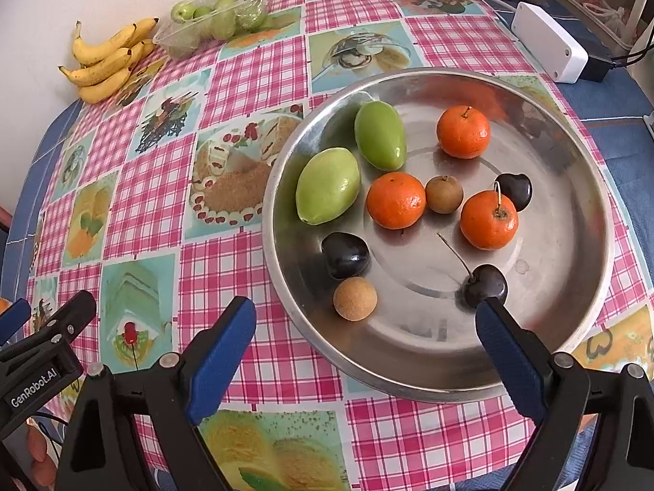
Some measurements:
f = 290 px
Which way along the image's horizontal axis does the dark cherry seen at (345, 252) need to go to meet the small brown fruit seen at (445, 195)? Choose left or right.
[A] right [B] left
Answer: [A] right
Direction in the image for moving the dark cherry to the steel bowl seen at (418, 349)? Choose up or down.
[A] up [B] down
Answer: [B] down
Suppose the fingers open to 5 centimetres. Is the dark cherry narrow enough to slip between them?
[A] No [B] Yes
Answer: [B] Yes
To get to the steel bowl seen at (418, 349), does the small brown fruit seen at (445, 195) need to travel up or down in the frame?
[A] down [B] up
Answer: [A] down
